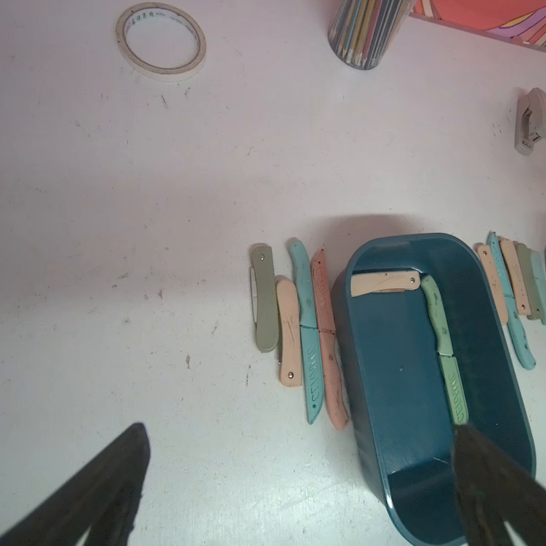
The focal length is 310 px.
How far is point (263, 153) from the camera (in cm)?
34.8
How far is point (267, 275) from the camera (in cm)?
31.0
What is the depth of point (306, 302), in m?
0.310
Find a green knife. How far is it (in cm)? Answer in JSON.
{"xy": [440, 327], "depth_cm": 34.4}
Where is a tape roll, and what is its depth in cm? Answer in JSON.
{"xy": [166, 72], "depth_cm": 32.9}
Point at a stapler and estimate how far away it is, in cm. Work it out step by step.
Pixel: (534, 120)
Opposite edges: (532, 88), (536, 142)
Span in pixels = sqrt((536 - 532)**2 + (142 - 88)**2) = 54 px
True span ~ 8.9 cm
Depth = focal length * true span / span in pixels = 310 * 8.9 / 54 = 51.1 cm
